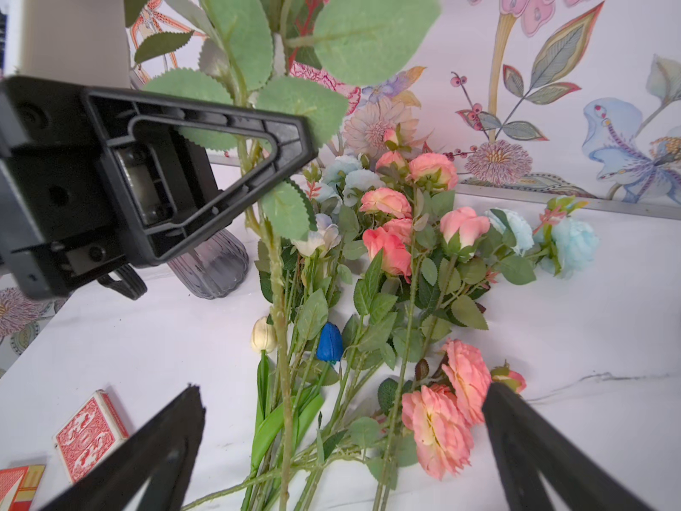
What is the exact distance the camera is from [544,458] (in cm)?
7.1

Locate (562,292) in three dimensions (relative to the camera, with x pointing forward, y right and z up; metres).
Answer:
(0.351, 0.272, -0.041)

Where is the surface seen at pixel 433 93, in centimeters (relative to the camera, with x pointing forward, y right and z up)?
(39.1, 13.1, 21.2)

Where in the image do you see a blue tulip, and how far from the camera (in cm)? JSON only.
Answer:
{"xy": [330, 342], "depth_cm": 34.8}

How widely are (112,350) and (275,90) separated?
1.734ft

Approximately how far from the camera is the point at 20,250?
0.096 m

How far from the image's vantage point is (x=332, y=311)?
0.398 metres

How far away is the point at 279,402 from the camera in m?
0.343

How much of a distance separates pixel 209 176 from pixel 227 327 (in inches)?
13.51

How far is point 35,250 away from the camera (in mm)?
96

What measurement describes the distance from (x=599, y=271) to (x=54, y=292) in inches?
19.34

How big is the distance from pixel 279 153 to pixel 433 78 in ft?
1.156

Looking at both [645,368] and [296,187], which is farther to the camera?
[645,368]

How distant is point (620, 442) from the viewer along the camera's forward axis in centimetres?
27.3

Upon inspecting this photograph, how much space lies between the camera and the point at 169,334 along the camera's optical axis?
45.2cm

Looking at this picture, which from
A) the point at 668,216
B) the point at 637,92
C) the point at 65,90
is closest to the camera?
the point at 65,90

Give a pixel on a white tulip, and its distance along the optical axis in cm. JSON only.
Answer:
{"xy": [263, 336], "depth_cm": 37.5}

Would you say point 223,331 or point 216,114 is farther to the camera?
point 223,331

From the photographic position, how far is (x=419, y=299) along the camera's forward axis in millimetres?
341
